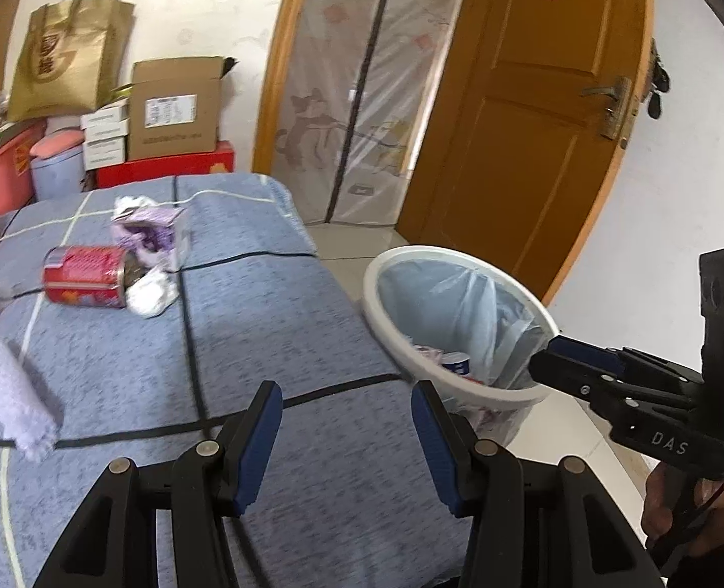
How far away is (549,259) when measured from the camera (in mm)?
716

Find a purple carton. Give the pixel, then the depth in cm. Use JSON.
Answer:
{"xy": [154, 230], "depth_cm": 22.7}

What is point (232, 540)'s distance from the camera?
0.350 feet

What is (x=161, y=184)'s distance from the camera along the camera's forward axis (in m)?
0.403

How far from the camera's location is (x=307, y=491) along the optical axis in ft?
0.458

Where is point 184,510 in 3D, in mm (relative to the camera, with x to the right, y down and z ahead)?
(-38, 47, 47)

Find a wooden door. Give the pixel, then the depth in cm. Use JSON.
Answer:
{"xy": [530, 103], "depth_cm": 73.9}

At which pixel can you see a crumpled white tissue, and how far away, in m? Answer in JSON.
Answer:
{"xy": [151, 293], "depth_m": 0.194}

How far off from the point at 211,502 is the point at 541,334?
15.13 inches

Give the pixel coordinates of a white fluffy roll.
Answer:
(14, 398)

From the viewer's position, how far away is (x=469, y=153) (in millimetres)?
1093

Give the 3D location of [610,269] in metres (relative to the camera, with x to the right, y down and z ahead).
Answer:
(0.882, -0.096, 0.846)

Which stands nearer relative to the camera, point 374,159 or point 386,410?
point 386,410

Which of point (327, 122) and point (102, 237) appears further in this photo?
point (327, 122)

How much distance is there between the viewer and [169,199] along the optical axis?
0.365 metres

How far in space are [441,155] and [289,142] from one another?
0.675 meters

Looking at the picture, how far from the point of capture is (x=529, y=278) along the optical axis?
2.587 ft

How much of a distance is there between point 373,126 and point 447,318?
1.183m

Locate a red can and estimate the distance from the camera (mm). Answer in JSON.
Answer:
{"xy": [85, 275], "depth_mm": 169}

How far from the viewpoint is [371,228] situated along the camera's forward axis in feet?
5.427

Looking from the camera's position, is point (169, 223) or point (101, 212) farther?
point (101, 212)

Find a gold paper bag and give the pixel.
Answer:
(73, 57)

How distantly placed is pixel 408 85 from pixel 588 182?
0.998 metres
